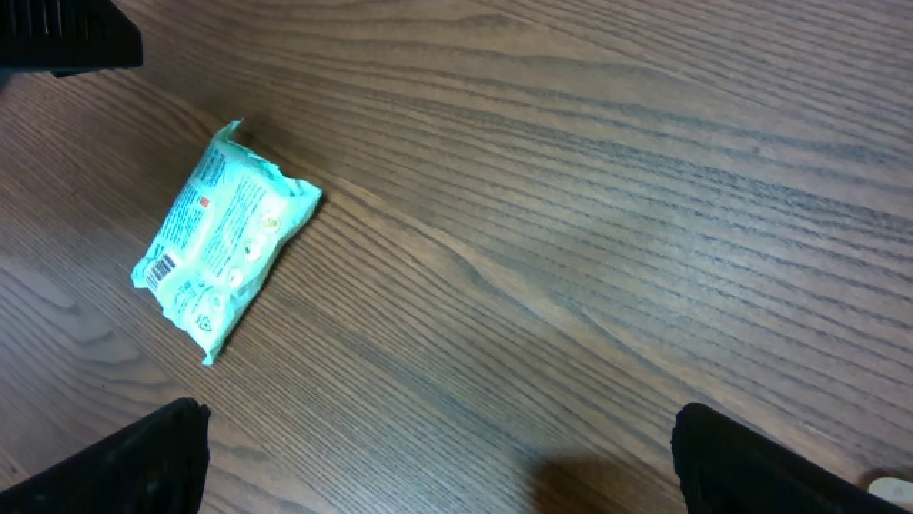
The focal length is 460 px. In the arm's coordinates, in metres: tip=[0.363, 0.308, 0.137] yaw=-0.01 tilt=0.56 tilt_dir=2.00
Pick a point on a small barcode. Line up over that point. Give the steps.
Small barcode: pixel (157, 271)
Spot straight below the gripper: (527, 344)
Error right in the image ≈ -0.220 m
Error up in the image ≈ 0.036 m
Image right, in the arm's axes = (cos(yaw), sin(yaw)) = (cos(-0.01), sin(-0.01)) = (1.000, -0.010)
Image up, in the arm's axes = (-sin(yaw), cos(yaw)) = (0.010, 1.000)
Move = error right · image right + error up · image up = -0.220 · (1.000, -0.010) + 0.036 · (0.010, 1.000) = (-0.220, 0.038) m
Target = tip + move = (0.363, 0.308) + (-0.220, 0.038) = (0.143, 0.346) m
Length of the move = √((-0.220)² + 0.038²) = 0.223 m
Lined up before the move (within 0.02 m)? 0.223 ≥ 0.02, so no
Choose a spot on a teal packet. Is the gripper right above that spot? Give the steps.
Teal packet: pixel (243, 207)
Spot straight below the gripper: (527, 344)
Error right in the image ≈ -0.153 m
Error up in the image ≈ 0.071 m
Image right, in the arm's axes = (cos(yaw), sin(yaw)) = (cos(-0.01), sin(-0.01)) = (1.000, -0.010)
Image up, in the arm's axes = (-sin(yaw), cos(yaw)) = (0.010, 1.000)
Move = error right · image right + error up · image up = -0.153 · (1.000, -0.010) + 0.071 · (0.010, 1.000) = (-0.152, 0.073) m
Target = tip + move = (0.363, 0.308) + (-0.152, 0.073) = (0.211, 0.381) m
Length of the move = √((-0.152)² + 0.073²) = 0.169 m
Lined up (within 0.02 m)? 0.169 ≥ 0.02, so no
